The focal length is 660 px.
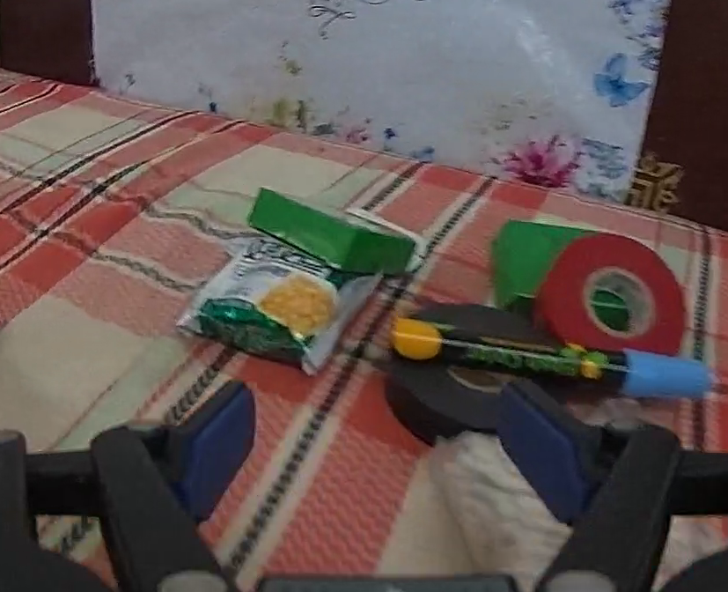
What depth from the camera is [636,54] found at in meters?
0.367

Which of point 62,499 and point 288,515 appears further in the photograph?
point 288,515

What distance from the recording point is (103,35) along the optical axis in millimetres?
511

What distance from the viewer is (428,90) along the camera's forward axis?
1.415ft

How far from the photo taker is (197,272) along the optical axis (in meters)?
0.305

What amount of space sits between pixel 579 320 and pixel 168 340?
171 mm

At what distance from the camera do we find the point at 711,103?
362mm

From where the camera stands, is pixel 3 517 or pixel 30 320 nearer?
pixel 3 517

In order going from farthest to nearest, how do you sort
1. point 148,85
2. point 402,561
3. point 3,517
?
point 148,85 > point 402,561 > point 3,517

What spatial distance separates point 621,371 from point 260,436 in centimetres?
13.6

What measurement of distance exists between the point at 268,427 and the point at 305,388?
2.5 centimetres

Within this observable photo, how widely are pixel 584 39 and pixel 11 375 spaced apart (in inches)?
14.53

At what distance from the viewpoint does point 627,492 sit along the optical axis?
75mm

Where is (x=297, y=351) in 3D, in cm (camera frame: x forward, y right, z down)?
(24.8, -2.5, 2.1)

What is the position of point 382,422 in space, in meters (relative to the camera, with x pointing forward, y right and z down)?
(0.239, 0.007, 0.047)

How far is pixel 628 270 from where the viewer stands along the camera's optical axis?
277mm

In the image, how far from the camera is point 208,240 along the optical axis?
32.8 cm
